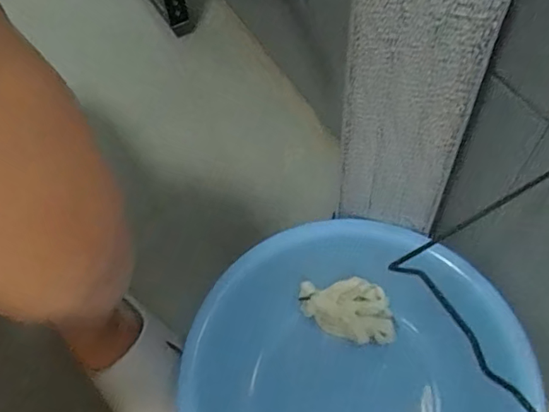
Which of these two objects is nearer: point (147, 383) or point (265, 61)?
point (147, 383)

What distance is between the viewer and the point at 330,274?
0.59 metres

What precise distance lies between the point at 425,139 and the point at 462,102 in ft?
0.17

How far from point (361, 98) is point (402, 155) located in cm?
7.5

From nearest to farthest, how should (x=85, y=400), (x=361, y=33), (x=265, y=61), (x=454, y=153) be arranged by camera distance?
(x=361, y=33)
(x=454, y=153)
(x=85, y=400)
(x=265, y=61)

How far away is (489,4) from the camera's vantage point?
0.35m

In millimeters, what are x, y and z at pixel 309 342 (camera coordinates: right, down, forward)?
(41, 160, 592)

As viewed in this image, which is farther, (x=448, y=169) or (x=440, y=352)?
(x=440, y=352)

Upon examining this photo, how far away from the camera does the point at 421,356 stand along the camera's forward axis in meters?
0.57

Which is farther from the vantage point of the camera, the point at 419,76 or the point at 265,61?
the point at 265,61

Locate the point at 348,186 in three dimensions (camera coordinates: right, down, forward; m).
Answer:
(0.079, -0.021, 0.541)

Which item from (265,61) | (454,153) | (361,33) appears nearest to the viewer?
(361,33)

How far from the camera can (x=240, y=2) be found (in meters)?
0.89

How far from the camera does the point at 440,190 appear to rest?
509 mm

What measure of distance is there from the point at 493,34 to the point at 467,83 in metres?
0.04

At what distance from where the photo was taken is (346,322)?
1.937 ft

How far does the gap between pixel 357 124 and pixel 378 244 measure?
0.16 metres

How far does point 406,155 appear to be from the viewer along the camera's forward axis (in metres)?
0.48

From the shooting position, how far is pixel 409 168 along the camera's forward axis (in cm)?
49.1

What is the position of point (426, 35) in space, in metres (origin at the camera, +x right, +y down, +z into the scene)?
(0.113, -0.127, 0.376)

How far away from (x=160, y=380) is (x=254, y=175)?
0.40m

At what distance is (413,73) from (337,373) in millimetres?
350

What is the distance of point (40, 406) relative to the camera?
0.54 m
